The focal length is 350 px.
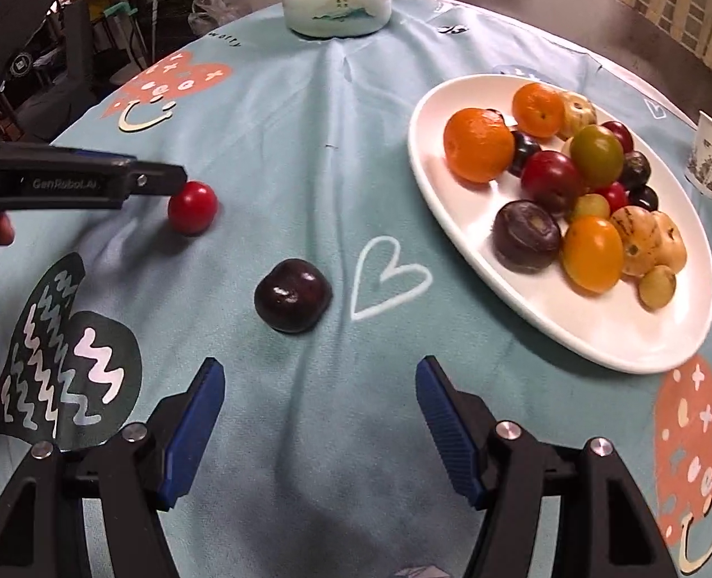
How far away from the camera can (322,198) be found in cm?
19.6

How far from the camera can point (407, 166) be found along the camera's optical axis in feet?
0.70

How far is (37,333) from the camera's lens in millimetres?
152

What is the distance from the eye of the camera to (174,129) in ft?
0.78

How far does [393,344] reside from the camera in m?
0.16

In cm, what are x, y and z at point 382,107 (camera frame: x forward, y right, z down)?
(24.9, 2.4, -14.4)

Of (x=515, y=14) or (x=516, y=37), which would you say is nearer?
(x=516, y=37)

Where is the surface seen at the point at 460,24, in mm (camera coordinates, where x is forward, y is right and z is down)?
(353, 153, -354)

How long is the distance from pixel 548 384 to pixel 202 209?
208 millimetres

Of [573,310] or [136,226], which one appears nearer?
[573,310]

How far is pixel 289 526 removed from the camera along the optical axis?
0.395ft

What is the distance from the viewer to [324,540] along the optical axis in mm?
118

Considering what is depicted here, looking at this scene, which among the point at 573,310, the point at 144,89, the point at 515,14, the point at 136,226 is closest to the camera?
the point at 573,310

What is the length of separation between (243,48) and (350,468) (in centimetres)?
42.0

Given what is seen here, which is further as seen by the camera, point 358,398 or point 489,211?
point 489,211

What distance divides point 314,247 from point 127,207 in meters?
0.14

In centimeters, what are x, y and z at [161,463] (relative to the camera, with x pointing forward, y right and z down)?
(6.3, -4.3, 4.1)

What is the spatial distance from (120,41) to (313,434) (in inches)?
117.30

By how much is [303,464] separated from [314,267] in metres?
0.09

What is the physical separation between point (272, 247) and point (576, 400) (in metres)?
0.18

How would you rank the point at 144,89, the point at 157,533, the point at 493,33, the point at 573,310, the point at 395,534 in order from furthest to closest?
the point at 493,33 → the point at 144,89 → the point at 573,310 → the point at 395,534 → the point at 157,533

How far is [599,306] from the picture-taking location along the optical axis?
16.3cm

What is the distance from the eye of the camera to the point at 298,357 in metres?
0.16
